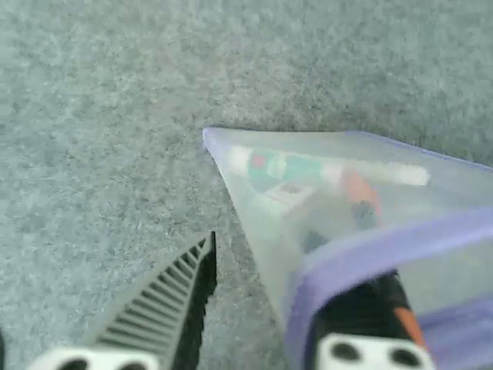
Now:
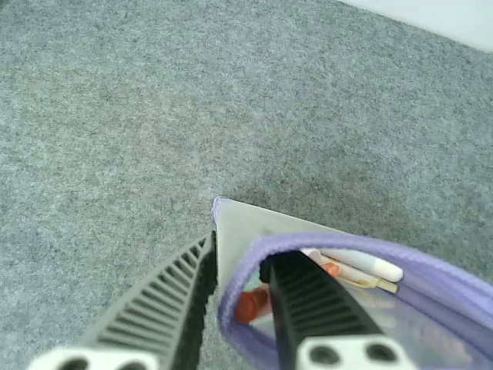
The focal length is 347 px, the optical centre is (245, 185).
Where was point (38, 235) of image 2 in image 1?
[53, 139]
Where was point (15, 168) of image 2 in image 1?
[27, 64]
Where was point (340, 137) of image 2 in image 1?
[384, 62]
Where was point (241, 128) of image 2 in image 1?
[275, 41]
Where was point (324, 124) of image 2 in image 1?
[369, 45]
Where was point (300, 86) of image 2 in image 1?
out of view
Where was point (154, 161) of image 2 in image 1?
[177, 70]
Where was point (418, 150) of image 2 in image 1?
[467, 86]
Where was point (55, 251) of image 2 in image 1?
[70, 158]
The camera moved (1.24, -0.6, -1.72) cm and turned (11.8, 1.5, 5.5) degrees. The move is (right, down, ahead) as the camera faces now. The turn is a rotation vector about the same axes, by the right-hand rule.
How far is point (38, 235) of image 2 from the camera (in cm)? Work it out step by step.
In image 1: (53, 139)
Lens distortion: small
Corrected for the turn = (53, 139) rotated by (-11.8, -1.5, -5.5) degrees = (41, 230)
Parallax in y = 230 - 235 = -5 px, too small to triangulate
Depth ≈ 27.8 cm
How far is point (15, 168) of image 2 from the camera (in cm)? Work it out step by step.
In image 1: (27, 64)
Lens distortion: small
Corrected for the turn = (27, 64) rotated by (-11.8, -1.5, -5.5) degrees = (17, 159)
Parallax in y = 159 - 168 = -9 px, too small to triangulate
Depth ≈ 28.8 cm
